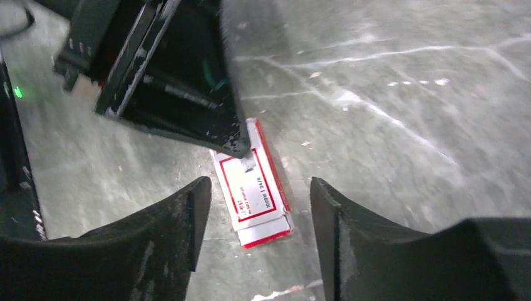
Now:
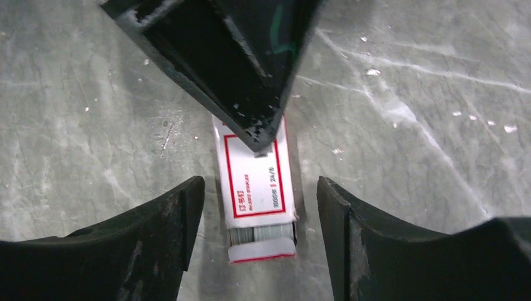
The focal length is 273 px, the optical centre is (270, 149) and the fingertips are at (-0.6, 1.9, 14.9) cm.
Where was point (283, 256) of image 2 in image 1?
[282, 235]
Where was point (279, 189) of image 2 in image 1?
[267, 191]
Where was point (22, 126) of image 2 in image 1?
[81, 193]
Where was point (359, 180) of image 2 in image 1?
[329, 160]
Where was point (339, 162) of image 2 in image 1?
[309, 151]
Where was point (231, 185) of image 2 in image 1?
[232, 197]
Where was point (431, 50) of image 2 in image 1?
[355, 42]
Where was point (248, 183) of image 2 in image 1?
[244, 193]
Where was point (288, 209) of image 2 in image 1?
[278, 207]
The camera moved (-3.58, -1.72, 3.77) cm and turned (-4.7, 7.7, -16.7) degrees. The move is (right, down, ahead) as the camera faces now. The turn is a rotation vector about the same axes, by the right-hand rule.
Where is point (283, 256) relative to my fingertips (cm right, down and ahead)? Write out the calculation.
Same point in image 1: (282, 235)
Lens distortion: small
Corrected for the turn = (282, 235) rotated by (4.7, -7.7, 16.7) degrees = (224, 206)
Disparity in x = 224 - 283 = -59 px
Pixels from centre = 224 - 270 = -46 px
Depth = (focal length · move right - pixels from centre · move ahead) / disparity = (273 · (-3.58) - (-46) · 3.77) / (-59) = (-977.34 - (-173.42)) / (-59) = -803.92 / (-59) = 13.6 cm
Right of the camera = (x - centre x) · depth / focal length = (283 - 270) · 13.6 / 273 = 0.6 cm
Down from the camera = (y - centre y) · depth / focal length = (256 - 149) · 13.6 / 273 = 5.3 cm
Offset = (right, down, depth) - fingertips = (0.6, 5.3, 13.6) - (-0.6, 1.9, 14.9) = (1.2, 3.4, -1.3) cm
Would closing now pinch that exact spot? maybe
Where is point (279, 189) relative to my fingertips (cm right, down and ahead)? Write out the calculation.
Same point in image 1: (267, 191)
Lens distortion: small
Corrected for the turn = (267, 191) rotated by (4.7, -7.7, 16.7) degrees = (222, 161)
Disparity in x = 222 - 279 = -57 px
Pixels from centre = 222 - 270 = -48 px
Depth = (focal length · move right - pixels from centre · move ahead) / disparity = (273 · (-3.58) - (-48) · 3.77) / (-57) = (-977.34 - (-180.96)) / (-57) = -796.38 / (-57) = 14.0 cm
Right of the camera = (x - centre x) · depth / focal length = (279 - 270) · 14.0 / 273 = 0.5 cm
Down from the camera = (y - centre y) · depth / focal length = (189 - 149) · 14.0 / 273 = 2.1 cm
Offset = (right, down, depth) - fingertips = (0.5, 2.1, 14.0) - (-0.6, 1.9, 14.9) = (1.1, 0.2, -0.9) cm
Would closing now pinch that exact spot? yes
